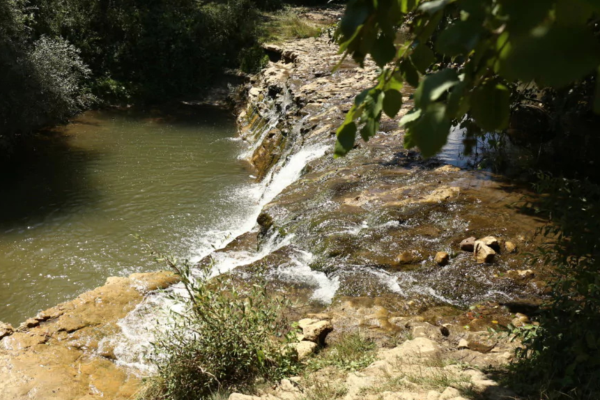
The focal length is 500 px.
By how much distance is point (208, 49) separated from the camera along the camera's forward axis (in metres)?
17.9

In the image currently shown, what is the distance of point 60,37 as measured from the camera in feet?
42.4

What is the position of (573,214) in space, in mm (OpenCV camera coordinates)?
(1663, 82, 3143)

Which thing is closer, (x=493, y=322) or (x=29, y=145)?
(x=493, y=322)

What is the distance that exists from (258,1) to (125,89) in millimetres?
9387

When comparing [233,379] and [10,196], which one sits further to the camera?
[10,196]

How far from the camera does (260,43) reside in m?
18.4

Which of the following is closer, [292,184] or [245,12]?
[292,184]

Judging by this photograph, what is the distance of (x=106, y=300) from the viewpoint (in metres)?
6.20

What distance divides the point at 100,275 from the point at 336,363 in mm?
4541

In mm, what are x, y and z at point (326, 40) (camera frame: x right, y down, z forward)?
(960, -5854, 18113)

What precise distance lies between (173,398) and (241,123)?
11.7 m

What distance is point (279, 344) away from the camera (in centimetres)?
414

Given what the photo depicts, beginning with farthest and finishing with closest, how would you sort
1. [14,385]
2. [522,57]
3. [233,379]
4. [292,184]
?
[292,184], [14,385], [233,379], [522,57]

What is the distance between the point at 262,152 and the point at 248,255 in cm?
539

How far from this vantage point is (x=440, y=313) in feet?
16.1

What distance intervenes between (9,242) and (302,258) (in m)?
5.17

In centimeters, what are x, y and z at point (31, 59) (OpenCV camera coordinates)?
(-603, -315, 1083)

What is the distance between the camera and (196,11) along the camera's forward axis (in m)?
18.2

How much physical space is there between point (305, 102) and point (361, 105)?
1112cm

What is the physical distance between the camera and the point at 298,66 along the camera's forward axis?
49.8 feet

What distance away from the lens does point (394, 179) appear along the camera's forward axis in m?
7.69

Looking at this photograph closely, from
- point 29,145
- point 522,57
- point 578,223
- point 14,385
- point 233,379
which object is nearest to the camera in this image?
point 522,57
